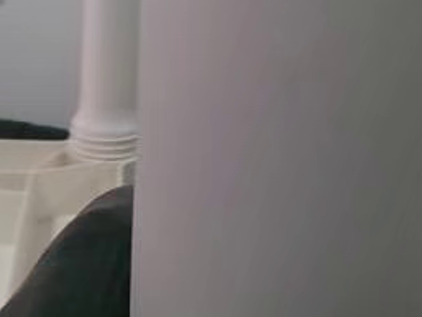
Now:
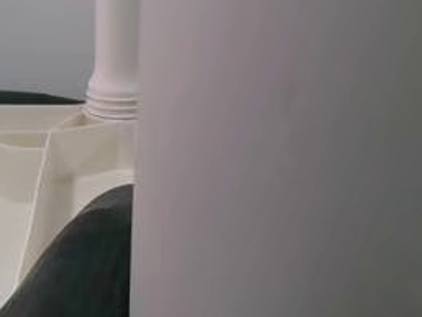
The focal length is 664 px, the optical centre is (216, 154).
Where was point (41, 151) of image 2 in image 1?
[22, 195]
